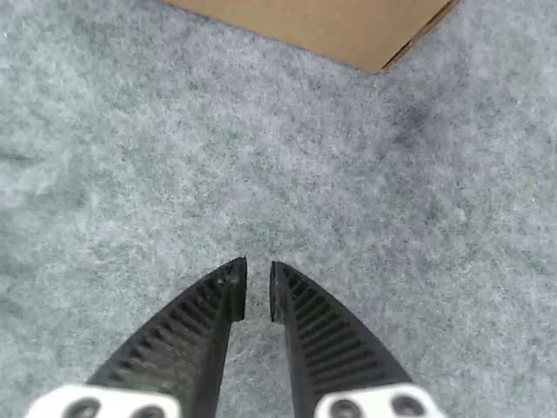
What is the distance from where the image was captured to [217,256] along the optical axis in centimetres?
19.8

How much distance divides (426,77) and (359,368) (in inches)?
7.47

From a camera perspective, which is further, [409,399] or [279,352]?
[279,352]

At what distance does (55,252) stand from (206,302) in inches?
4.08

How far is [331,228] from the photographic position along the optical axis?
211 mm

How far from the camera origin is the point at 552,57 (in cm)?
24.3

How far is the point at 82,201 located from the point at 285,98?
0.113 meters

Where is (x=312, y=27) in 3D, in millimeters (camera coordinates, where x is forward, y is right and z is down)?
(188, 18, -84)

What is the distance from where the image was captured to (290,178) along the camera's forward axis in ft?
0.686

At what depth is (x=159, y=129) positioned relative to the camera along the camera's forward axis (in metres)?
0.196

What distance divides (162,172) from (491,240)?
186mm

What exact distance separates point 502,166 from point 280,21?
15.2cm

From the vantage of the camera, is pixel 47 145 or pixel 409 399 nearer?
pixel 409 399

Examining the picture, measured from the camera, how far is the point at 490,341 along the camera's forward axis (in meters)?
0.223

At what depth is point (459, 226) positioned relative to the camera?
0.225 meters

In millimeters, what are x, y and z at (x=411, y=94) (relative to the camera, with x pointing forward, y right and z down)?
(225, 78, -62)

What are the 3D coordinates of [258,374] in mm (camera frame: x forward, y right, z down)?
(199, -8, 85)

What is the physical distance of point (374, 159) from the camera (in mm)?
219

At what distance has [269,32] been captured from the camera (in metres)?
0.202

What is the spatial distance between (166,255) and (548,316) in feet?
0.723

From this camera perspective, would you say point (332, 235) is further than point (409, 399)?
Yes
